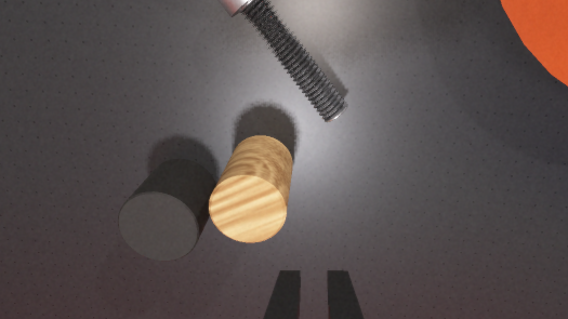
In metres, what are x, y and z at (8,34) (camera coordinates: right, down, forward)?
(-0.149, -0.068, 0.219)

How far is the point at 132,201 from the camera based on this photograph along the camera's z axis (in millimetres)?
204

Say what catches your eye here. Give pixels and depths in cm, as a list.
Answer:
- cylinder (253,190): 18.2 cm
- bolt (298,62): 19.5 cm

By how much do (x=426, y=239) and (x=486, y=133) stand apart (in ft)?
0.254

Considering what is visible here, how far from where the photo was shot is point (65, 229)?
0.269 metres

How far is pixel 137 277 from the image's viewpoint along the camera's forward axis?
281 mm

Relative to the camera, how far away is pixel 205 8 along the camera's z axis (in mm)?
205

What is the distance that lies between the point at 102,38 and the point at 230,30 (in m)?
0.071

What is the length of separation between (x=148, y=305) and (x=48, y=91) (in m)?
0.162

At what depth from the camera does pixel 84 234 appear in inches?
10.62

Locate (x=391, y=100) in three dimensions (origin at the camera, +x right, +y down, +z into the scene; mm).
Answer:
(60, -33, 216)

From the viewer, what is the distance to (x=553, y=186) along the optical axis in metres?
0.229

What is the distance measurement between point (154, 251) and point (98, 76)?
103mm

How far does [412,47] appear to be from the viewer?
0.204 meters

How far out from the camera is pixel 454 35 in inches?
7.88
